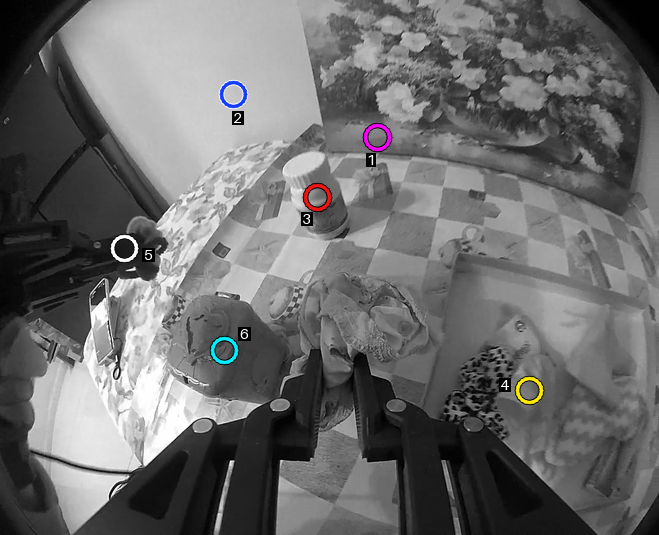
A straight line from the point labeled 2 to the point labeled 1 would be 42.2 centimeters long.
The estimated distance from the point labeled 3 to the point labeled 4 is 26.1 centimeters.
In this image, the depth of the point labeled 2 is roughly 46.9 centimeters.
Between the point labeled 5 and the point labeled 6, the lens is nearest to the point labeled 5.
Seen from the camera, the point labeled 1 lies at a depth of 37.6 centimeters.
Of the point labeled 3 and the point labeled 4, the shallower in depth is the point labeled 4.
